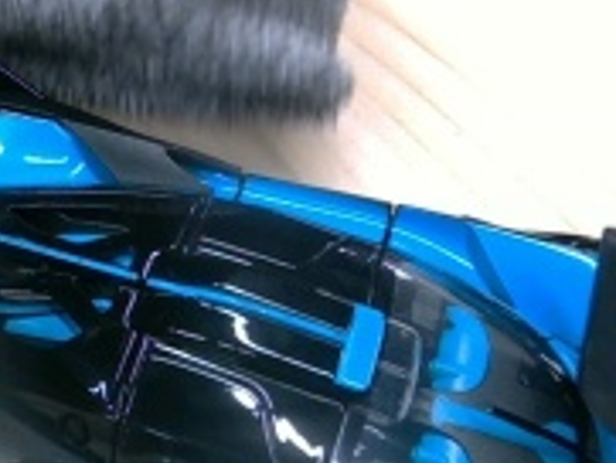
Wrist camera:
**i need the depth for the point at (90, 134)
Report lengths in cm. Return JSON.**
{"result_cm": 11.7}

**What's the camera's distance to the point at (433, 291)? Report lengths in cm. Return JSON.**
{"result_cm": 10.8}

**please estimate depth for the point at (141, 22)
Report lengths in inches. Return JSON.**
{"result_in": 4.9}

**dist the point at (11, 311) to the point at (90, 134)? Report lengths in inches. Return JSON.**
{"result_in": 1.3}

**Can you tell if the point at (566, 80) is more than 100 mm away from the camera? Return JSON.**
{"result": true}

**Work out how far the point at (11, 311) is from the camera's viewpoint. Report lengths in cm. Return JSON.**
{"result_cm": 9.7}

